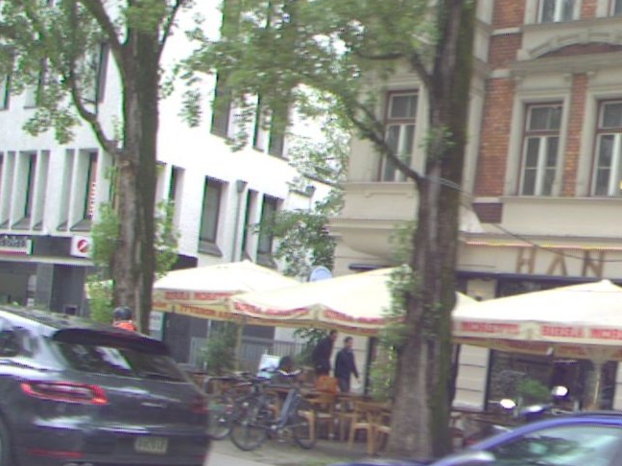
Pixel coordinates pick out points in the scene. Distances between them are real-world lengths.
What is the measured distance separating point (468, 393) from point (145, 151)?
8240mm

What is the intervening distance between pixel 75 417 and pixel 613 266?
41.9ft

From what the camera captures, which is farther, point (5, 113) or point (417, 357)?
point (5, 113)

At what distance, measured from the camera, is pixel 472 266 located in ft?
68.2

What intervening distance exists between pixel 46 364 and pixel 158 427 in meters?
1.01

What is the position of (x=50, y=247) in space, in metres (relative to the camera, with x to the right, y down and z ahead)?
(-7.73, 0.59, 32.09)

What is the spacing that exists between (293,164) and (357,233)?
47.5 feet

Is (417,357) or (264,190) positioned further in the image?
(264,190)

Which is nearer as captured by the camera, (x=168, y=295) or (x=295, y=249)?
(x=168, y=295)

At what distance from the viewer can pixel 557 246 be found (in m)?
19.2

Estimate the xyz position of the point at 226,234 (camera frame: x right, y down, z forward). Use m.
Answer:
(-2.66, 0.11, 33.60)

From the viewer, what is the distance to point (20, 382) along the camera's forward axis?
27.9 ft

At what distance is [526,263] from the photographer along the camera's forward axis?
1978 centimetres

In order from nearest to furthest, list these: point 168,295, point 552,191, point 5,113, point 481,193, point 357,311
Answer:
point 357,311 < point 168,295 < point 552,191 < point 481,193 < point 5,113

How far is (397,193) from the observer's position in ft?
68.6

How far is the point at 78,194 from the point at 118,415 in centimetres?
2419

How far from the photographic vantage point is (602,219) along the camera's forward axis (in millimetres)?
18691

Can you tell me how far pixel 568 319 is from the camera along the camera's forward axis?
11950 mm

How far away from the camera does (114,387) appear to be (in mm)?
8465

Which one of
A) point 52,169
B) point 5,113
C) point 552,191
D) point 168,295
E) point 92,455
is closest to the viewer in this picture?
point 92,455

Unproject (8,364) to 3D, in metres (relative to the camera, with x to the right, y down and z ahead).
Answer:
(-2.48, 1.10, 8.71)

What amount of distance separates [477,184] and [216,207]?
14434 millimetres

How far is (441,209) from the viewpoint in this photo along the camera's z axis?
12429mm
